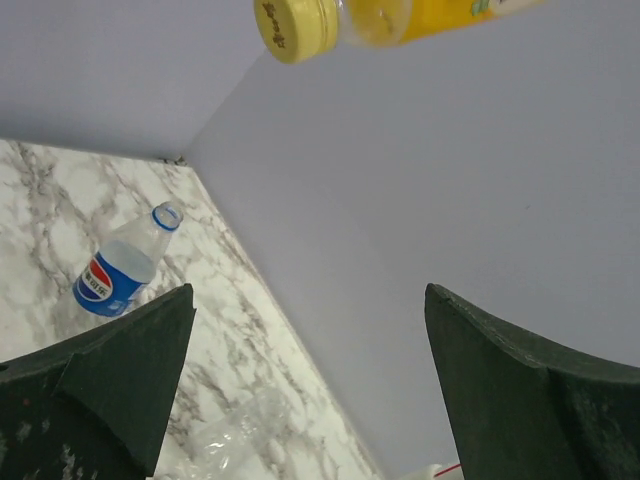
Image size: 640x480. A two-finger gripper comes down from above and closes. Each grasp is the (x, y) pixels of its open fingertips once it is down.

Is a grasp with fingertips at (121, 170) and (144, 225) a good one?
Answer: No

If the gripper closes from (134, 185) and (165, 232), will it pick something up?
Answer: No

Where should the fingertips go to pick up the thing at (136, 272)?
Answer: [[121, 204], [186, 254]]

